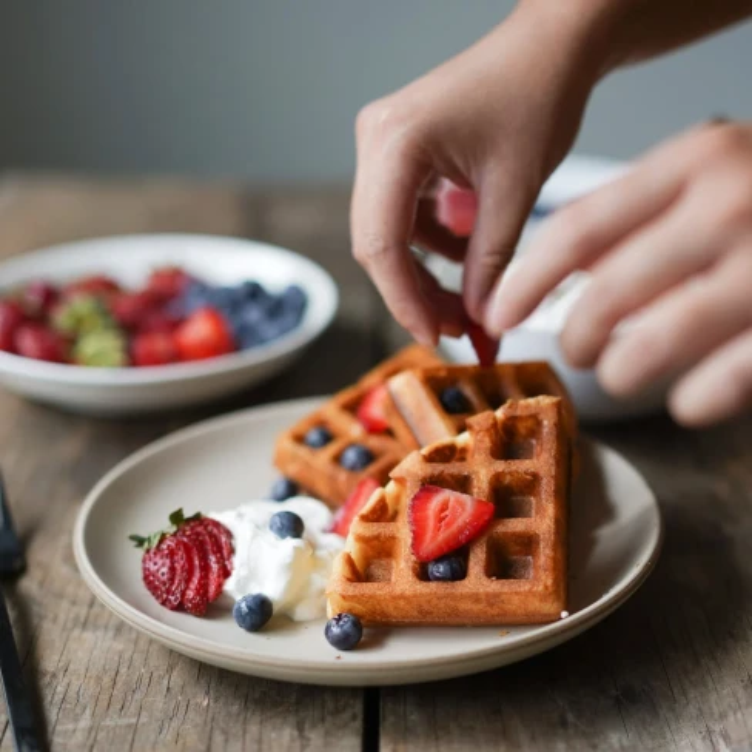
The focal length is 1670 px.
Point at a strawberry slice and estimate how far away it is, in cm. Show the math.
Pixel: (187, 561)
Edges: (168, 607), (205, 518)
Span in the image = √((205 − 168)² + (607 − 518)²) = 96 px
True span ≈ 3.7 cm
Depth = focal length × true span ÷ span in the image = 1670 × 3.7 ÷ 96 = 64.4 cm
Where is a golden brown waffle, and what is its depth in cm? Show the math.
Pixel: (496, 557)
Edges: (330, 615), (567, 446)
Span in the image = √((567 − 330)² + (615 − 446)²) = 291 px
True span ≈ 11.0 cm
Depth = focal length × true span ÷ span in the image = 1670 × 11.0 ÷ 291 = 63.1 cm
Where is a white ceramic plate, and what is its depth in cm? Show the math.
Pixel: (305, 649)
Edges: (74, 538), (643, 580)
Span in the image = √((643 − 74)² + (580 − 538)²) = 571 px
True span ≈ 22.3 cm
Depth = focal length × true span ÷ span in the image = 1670 × 22.3 ÷ 571 = 65.2 cm
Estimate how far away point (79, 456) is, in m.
0.798
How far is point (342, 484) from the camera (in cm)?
70.9
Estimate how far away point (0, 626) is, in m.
0.624
